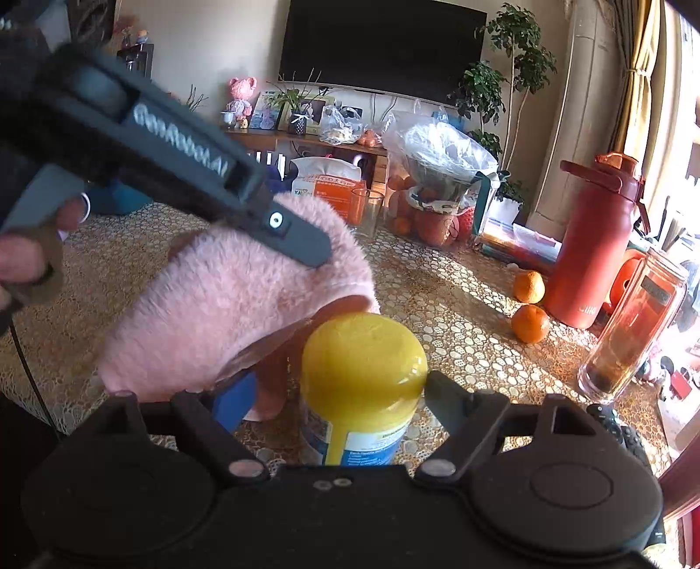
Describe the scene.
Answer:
A hand-held gripper works over a table with a patterned, lace-like cover in a sunlit room. A pink fuzzy cloth and a container with a yellow top are close to the camera, with oranges, a red flask and a clear tumbler to the right. A dark TV hangs on the wall in the background, near a leafy plant.
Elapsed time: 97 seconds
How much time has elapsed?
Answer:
97 seconds have elapsed.
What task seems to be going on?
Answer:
Wiping a container with a cloth
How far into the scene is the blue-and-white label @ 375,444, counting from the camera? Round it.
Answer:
Around 0.13 m.
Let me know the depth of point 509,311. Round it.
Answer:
Depth: 0.42 m.
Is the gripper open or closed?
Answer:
Open, around the container
